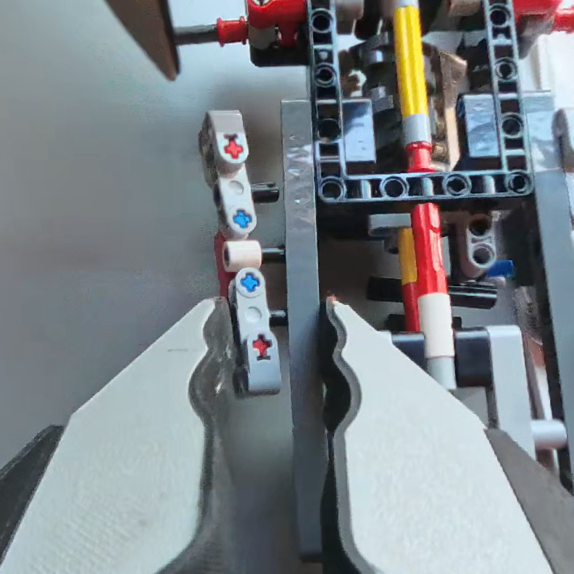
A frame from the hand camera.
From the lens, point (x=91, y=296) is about 17.3cm away.
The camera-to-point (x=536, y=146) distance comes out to 16.5cm.
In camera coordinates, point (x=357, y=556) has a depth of 6.9cm.
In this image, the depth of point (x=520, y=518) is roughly 7.6cm.
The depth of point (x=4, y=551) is 6.9cm.
